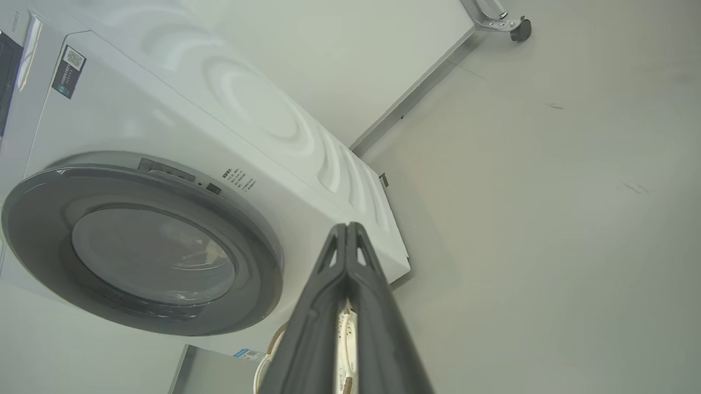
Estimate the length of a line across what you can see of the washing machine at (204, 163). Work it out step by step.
Actual span ≈ 79.6 cm
Endpoints: (204, 25), (204, 348)
Span in pixels = 348 − 25 = 323 px
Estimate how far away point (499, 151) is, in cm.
64.4
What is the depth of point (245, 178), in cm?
42.4
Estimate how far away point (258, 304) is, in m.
0.555
